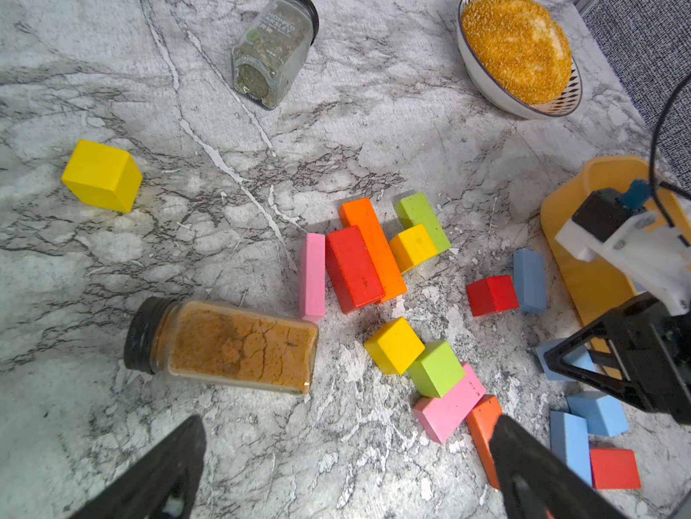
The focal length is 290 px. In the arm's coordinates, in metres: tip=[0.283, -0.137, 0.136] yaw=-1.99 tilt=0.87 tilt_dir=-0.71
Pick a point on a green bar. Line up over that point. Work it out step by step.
Green bar: pixel (413, 208)
Spot straight below the gripper: (285, 402)
Offset right in the picture ≈ 0.106 m
Offset up in the picture ≈ 0.156 m
Picture right, in the arm's axes = (cos(yaw), sin(yaw)) = (cos(-1.99), sin(-1.99)) = (-0.407, -0.913)
Picture up, in the arm's axes = (-sin(yaw), cos(yaw)) = (0.913, -0.407)
Move = offset right · picture right + offset up · picture up = 0.106 · (-0.407, -0.913) + 0.156 · (0.913, -0.407) = (0.099, -0.160) m
New position = tip + move = (0.283, -0.137) + (0.099, -0.160) = (0.382, -0.297) m
Distance to move = √(0.099² + (-0.160)²) = 0.188 m
Already lined up (within 0.02 m)? 0.188 ≥ 0.02, so no
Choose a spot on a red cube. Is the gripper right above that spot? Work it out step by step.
Red cube: pixel (490, 293)
Spot straight below the gripper: (285, 402)
Offset right in the picture ≈ 0.170 m
Offset up in the picture ≈ 0.081 m
Picture right, in the arm's axes = (cos(yaw), sin(yaw)) = (cos(-1.99), sin(-1.99)) = (-0.407, -0.913)
Picture up, in the arm's axes = (-sin(yaw), cos(yaw)) = (0.913, -0.407)
Move = offset right · picture right + offset up · picture up = 0.170 · (-0.407, -0.913) + 0.081 · (0.913, -0.407) = (0.005, -0.188) m
New position = tip + move = (0.283, -0.137) + (0.005, -0.188) = (0.288, -0.325) m
Distance to move = √(0.005² + (-0.188)²) = 0.188 m
Lined up (within 0.02 m)? 0.188 ≥ 0.02, so no
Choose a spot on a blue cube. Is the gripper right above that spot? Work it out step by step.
Blue cube: pixel (528, 264)
Spot straight below the gripper: (285, 402)
Offset right in the picture ≈ 0.238 m
Offset up in the picture ≈ 0.118 m
Picture right, in the arm's axes = (cos(yaw), sin(yaw)) = (cos(-1.99), sin(-1.99)) = (-0.407, -0.913)
Picture up, in the arm's axes = (-sin(yaw), cos(yaw)) = (0.913, -0.407)
Move = offset right · picture right + offset up · picture up = 0.238 · (-0.407, -0.913) + 0.118 · (0.913, -0.407) = (0.011, -0.265) m
New position = tip + move = (0.283, -0.137) + (0.011, -0.265) = (0.294, -0.402) m
Distance to move = √(0.011² + (-0.265)²) = 0.265 m
Lined up (within 0.02 m)? 0.265 ≥ 0.02, so no
